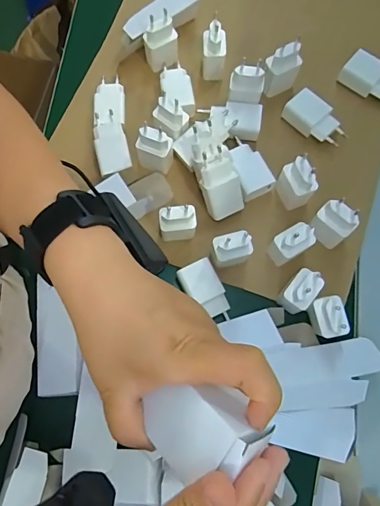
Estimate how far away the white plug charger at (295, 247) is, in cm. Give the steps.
Edge pixels: (268, 255), (313, 227)
Actual span ≈ 5.7 cm
Span in the image = √((313 − 268)² + (255 − 227)²) = 53 px
Focal length ≈ 400 px
Depth = focal length × actual span / span in the image = 400 × 5.7 / 53 = 43.0 cm
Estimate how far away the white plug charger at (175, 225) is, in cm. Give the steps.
Edge pixels: (158, 222), (197, 222)
Actual span ≈ 4.2 cm
Span in the image = 197 − 158 = 39 px
Depth = focal length × actual span / span in the image = 400 × 4.2 / 39 = 43.1 cm
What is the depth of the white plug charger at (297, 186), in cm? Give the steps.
Edge pixels: (277, 194), (314, 171)
Actual span ≈ 5.0 cm
Span in the image = √((314 − 277)² + (194 − 171)²) = 44 px
Depth = focal length × actual span / span in the image = 400 × 5.0 / 44 = 45.5 cm
